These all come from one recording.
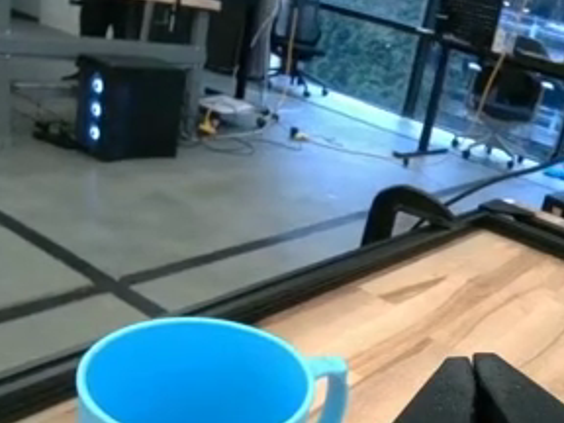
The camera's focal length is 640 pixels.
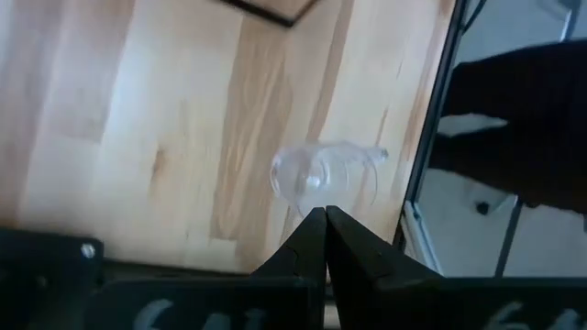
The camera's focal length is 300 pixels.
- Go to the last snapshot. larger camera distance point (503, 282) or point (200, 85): point (200, 85)
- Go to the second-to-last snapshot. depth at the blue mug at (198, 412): 1.0 ft
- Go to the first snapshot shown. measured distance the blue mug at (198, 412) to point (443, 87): 16.1 ft
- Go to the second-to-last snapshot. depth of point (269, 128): 16.1 ft
